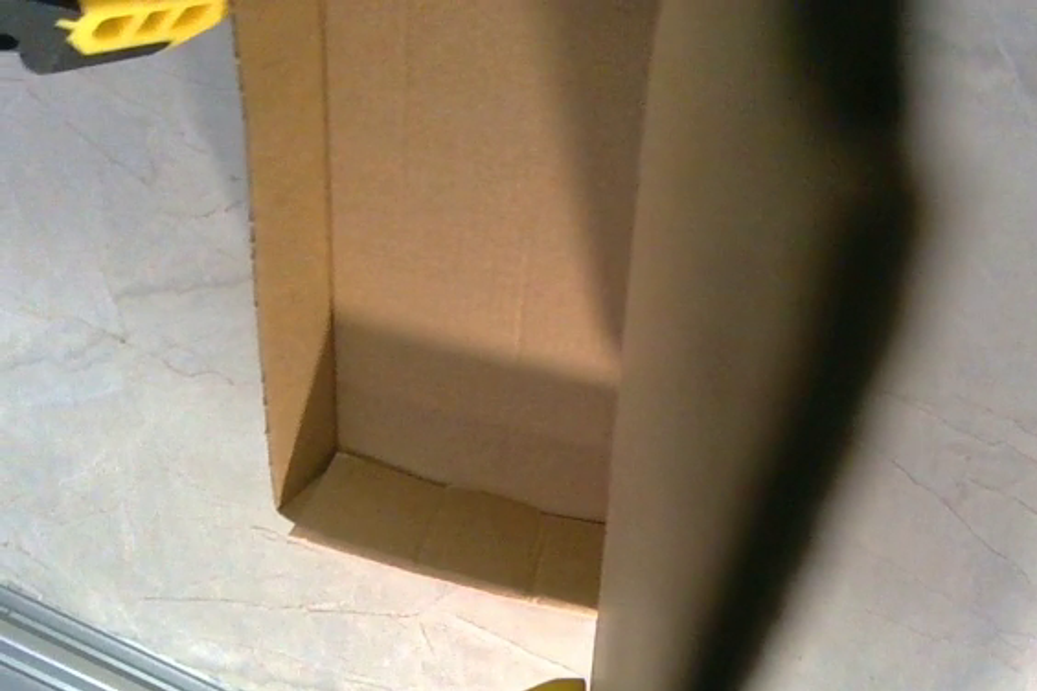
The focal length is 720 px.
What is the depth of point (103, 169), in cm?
28.3
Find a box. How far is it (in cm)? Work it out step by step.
Pixel: (444, 147)
Edge pixels: (258, 303), (624, 303)
Size in the image = 624 - 258 = 366 px
Physical size: about 12.8 cm
Distance from the camera = focal length * physical size / size in the image = 720 * 12.8 / 366 = 25.2 cm
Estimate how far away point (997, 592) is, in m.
0.278
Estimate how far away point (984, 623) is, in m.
0.282
